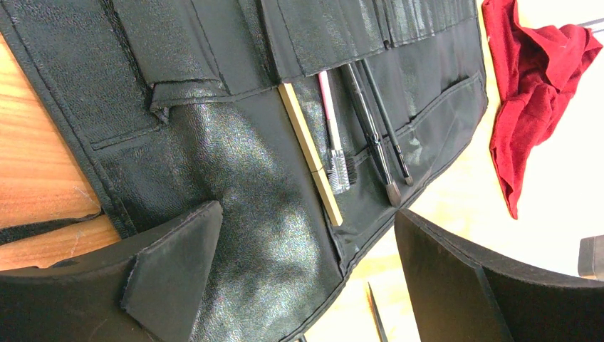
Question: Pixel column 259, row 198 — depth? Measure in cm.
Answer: 16.7 cm

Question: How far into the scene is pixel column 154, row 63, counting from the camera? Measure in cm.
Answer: 12.7 cm

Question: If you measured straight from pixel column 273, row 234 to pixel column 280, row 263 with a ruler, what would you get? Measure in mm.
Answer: 18 mm

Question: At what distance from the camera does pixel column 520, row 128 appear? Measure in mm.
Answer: 487 mm

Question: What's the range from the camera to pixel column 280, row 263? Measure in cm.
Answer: 17.5 cm

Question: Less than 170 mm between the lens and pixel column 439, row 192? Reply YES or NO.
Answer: NO

